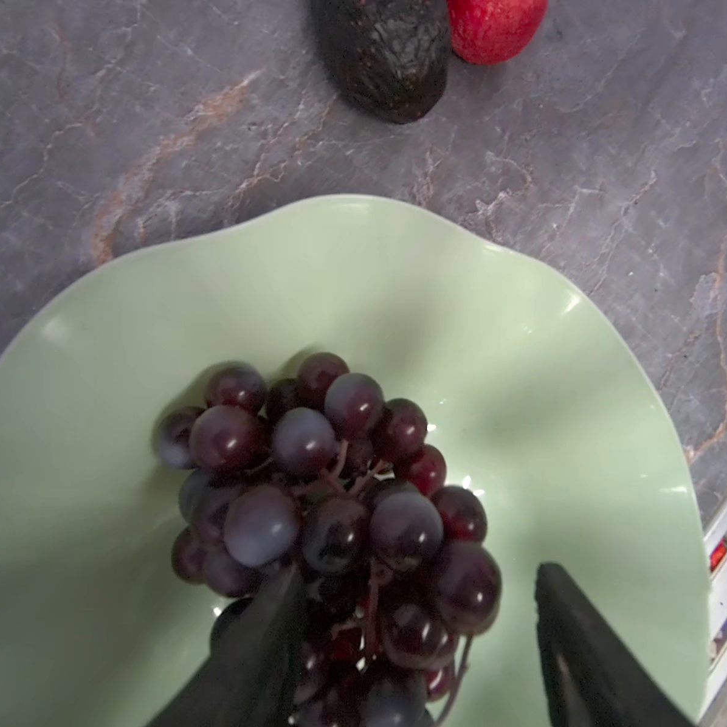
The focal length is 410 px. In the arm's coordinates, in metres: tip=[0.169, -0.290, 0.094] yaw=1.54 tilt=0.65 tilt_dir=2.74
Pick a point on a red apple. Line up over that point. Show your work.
Red apple: at (496, 26)
Where the gripper would land: (400, 587)
Error right in the picture ≈ 0.054 m
Error up in the picture ≈ 0.197 m
Picture right, in the arm's axes = (cos(yaw), sin(yaw)) = (cos(1.54), sin(1.54)) = (0.031, 1.000)
Picture up, in the arm's axes = (-sin(yaw), cos(yaw)) = (-1.000, 0.031)
Move = error right × picture right + error up × picture up = 0.054 × (0.031, 1.000) + 0.197 × (-1.000, 0.031) = (-0.195, 0.060) m
New position = tip + move = (0.169, -0.290) + (-0.195, 0.060) = (-0.026, -0.230) m
Distance to move = √((-0.195)² + 0.060²) = 0.204 m
Lined up before the move (within 0.02 m)? 0.204 ≥ 0.02, so no
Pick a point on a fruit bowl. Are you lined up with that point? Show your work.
Fruit bowl: at (25, 616)
Where the gripper would land: (400, 587)
Error right in the picture ≈ -0.092 m
Error up in the picture ≈ -0.009 m
Picture right, in the arm's axes = (cos(yaw), sin(yaw)) = (cos(1.54), sin(1.54)) = (0.031, 1.000)
Picture up, in the arm's axes = (-sin(yaw), cos(yaw)) = (-1.000, 0.031)
Move = error right × picture right + error up × picture up = -0.092 × (0.031, 1.000) + (-0.009) × (-1.000, 0.031) = (0.006, -0.092) m
New position = tip + move = (0.169, -0.290) + (0.006, -0.092) = (0.175, -0.382) m
Distance to move = √(0.006² + (-0.092)²) = 0.092 m
Lined up (within 0.02 m)? 0.092 ≥ 0.02, so no
